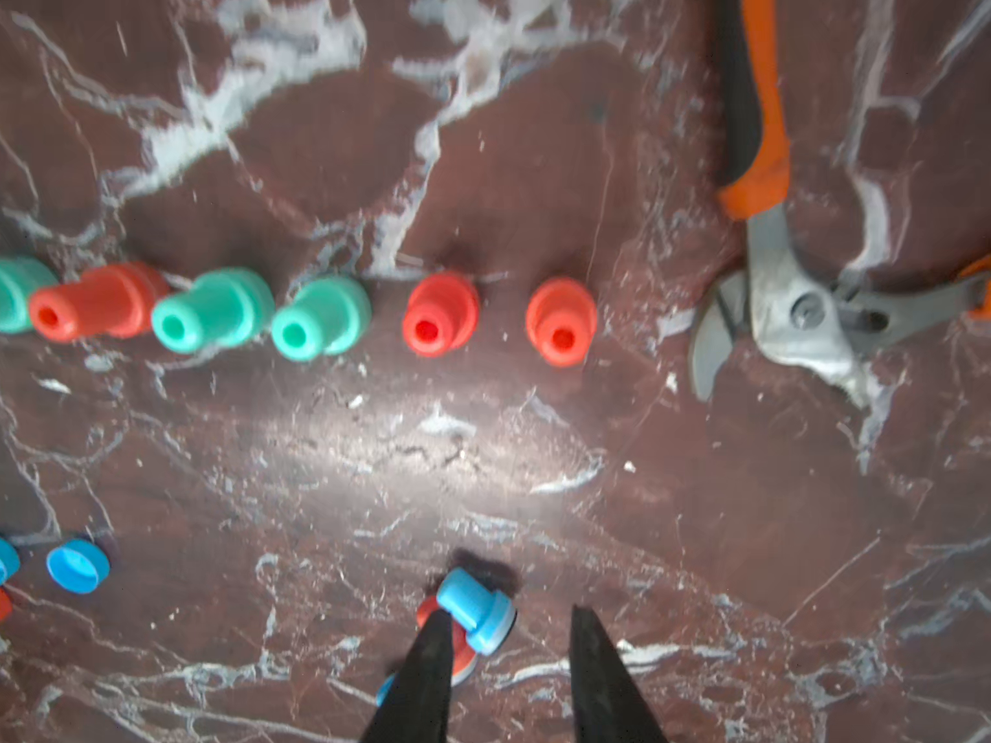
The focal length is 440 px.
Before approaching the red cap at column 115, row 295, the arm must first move 147 mm to the left and 43 mm up.
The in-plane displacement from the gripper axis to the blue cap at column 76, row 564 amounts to 232 mm to the left and 97 mm down.
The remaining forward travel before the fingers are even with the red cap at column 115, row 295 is 93 mm.
